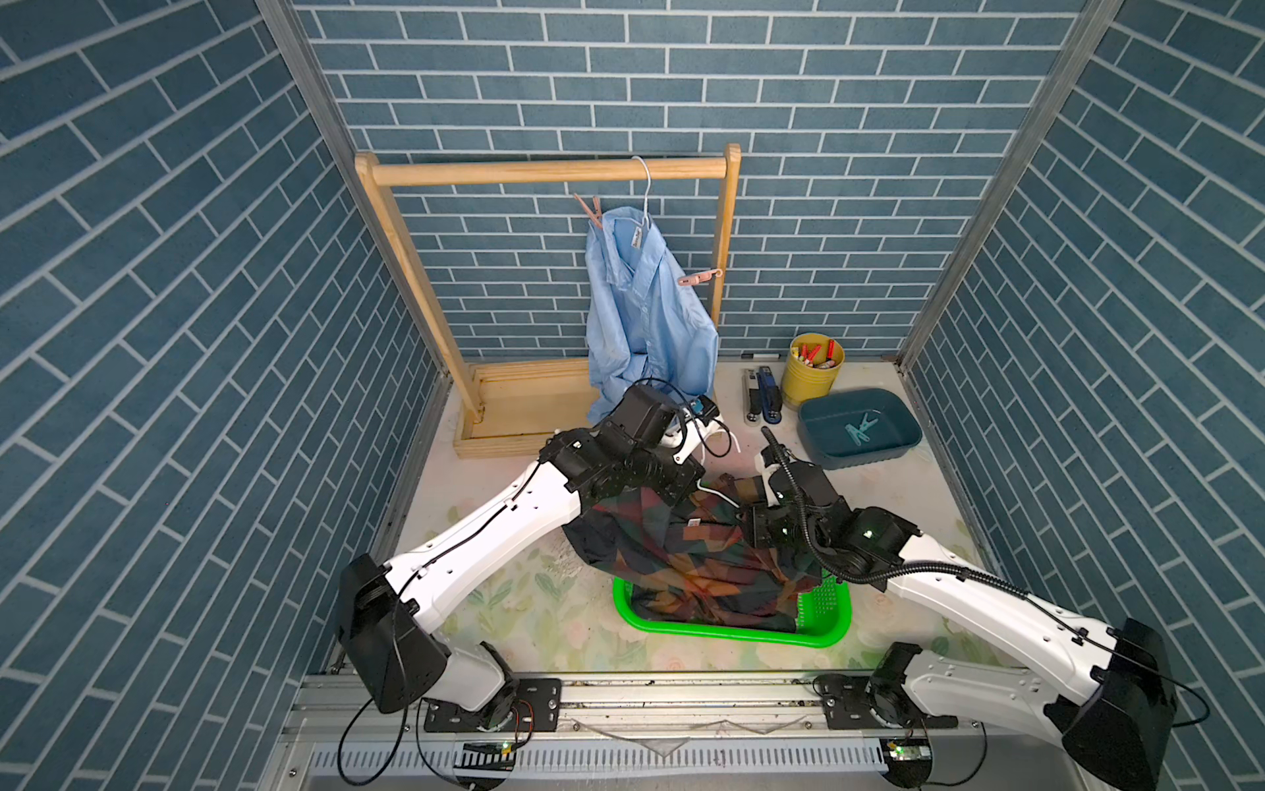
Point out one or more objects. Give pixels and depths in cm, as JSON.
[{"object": "white wire hanger blue shirt", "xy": [647, 222], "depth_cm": 77.8}, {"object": "teal clothespin right shoulder", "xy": [858, 435], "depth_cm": 107.7}, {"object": "blue black stapler", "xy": [771, 394], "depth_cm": 110.9}, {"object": "red clothespins in bucket", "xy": [803, 352], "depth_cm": 107.1}, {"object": "yellow metal bucket", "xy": [813, 361], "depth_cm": 109.0}, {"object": "pink clothespin", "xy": [595, 213], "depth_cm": 91.0}]
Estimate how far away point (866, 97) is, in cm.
81.1
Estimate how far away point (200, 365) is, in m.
0.60
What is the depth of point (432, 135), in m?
0.86
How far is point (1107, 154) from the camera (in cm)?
71.8
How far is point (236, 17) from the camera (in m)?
0.69
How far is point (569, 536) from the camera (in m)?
0.75
